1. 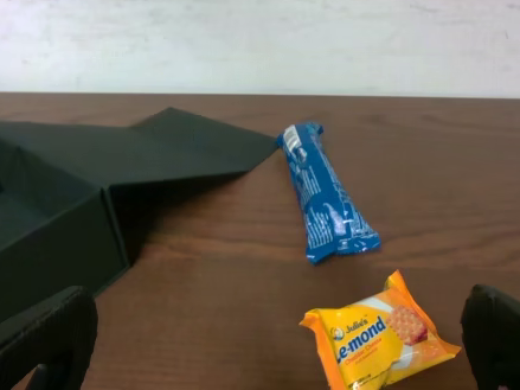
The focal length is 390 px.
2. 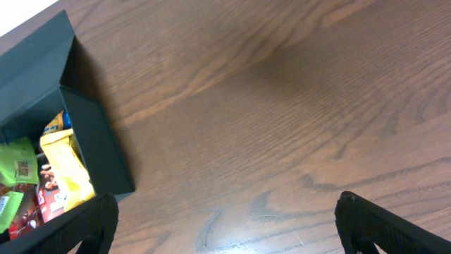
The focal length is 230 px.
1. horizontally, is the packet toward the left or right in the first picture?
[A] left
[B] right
[B]
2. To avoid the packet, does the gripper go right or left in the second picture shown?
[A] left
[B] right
[B]
